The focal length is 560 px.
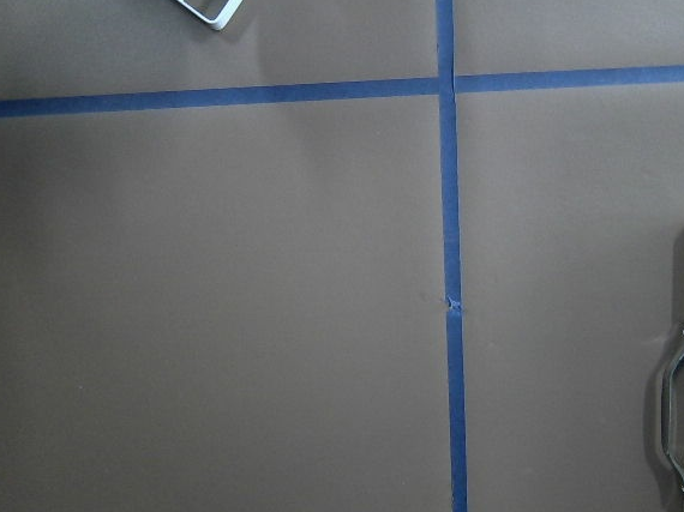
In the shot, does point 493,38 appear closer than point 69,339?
Yes

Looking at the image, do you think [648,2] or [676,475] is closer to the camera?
[648,2]

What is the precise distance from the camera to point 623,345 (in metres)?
0.342

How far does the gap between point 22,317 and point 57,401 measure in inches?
2.20

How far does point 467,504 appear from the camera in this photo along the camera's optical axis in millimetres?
354

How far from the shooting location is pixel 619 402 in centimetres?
34.5

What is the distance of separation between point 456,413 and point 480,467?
0.039m

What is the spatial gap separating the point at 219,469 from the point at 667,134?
0.342 meters

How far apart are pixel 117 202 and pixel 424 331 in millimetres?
201

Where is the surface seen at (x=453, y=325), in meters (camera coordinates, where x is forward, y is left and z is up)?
(0.342, -0.068, -0.043)

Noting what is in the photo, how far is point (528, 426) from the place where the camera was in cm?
34.8

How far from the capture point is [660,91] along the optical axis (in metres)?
0.325

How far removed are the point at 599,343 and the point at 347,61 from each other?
22.9 centimetres

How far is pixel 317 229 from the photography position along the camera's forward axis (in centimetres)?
33.6

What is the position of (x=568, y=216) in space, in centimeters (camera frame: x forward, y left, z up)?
(33.4, -13.6, 2.4)

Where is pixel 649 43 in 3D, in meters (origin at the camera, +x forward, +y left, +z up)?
(0.323, -0.180, 0.124)

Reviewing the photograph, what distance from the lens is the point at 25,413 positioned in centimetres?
34.9

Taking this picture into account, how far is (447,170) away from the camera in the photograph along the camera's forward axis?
33.2cm

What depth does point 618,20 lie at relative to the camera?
32.1cm

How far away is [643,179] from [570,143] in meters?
0.050
